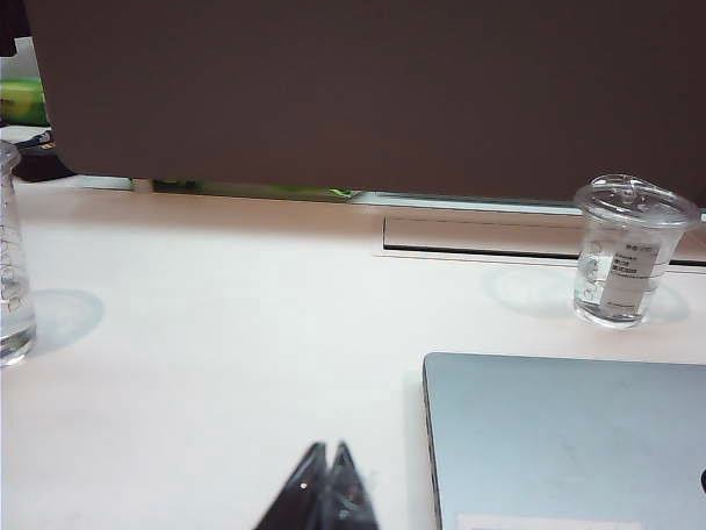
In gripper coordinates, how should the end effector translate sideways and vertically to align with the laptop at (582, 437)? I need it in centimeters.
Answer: Move the gripper 12.5 cm to the right and 16.5 cm down.
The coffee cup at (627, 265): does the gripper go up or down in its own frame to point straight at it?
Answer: The gripper should go down.
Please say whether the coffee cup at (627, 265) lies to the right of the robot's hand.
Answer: yes
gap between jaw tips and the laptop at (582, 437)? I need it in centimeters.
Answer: The laptop at (582, 437) is 25.8 cm away.
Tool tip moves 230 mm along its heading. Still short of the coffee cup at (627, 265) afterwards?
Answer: yes
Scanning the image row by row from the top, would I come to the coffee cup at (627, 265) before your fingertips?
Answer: Yes.
